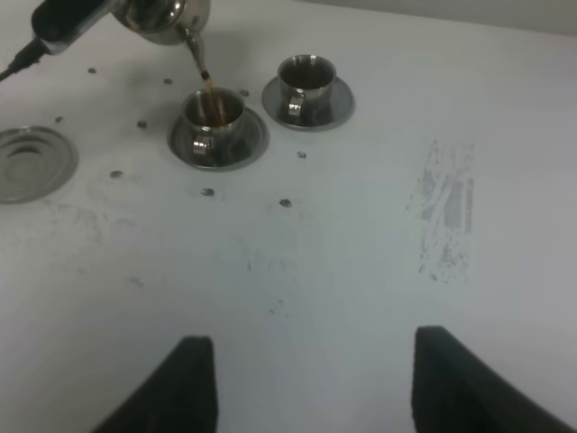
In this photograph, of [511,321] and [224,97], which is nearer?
[511,321]

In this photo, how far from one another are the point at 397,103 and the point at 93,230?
325 millimetres

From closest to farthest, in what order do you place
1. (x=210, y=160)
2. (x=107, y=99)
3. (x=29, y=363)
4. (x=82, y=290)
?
1. (x=29, y=363)
2. (x=82, y=290)
3. (x=210, y=160)
4. (x=107, y=99)

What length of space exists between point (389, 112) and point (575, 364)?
0.29m

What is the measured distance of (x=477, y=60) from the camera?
0.62 metres

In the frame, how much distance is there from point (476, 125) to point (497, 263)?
0.17 metres

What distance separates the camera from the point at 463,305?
0.41 m

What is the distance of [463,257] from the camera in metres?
0.44

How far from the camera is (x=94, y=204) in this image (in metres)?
0.47

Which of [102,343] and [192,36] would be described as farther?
[192,36]

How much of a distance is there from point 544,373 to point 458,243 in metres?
0.12

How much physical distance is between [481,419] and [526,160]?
47.7 cm

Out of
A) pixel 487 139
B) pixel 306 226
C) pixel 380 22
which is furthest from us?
pixel 380 22

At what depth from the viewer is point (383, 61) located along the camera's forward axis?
0.62 m

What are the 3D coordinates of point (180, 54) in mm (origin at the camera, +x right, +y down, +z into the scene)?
(-120, -188, 621)

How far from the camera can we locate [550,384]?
1.210ft

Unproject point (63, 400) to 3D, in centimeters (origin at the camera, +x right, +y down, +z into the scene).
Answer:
(-14.6, 11.9, 36.0)

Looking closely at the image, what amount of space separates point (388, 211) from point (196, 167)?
0.18 metres

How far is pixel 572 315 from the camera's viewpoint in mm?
403

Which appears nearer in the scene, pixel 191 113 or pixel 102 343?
pixel 102 343

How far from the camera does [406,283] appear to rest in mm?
420

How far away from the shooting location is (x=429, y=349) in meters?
0.10

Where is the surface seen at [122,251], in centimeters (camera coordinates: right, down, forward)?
(-13.2, 2.5, 43.9)
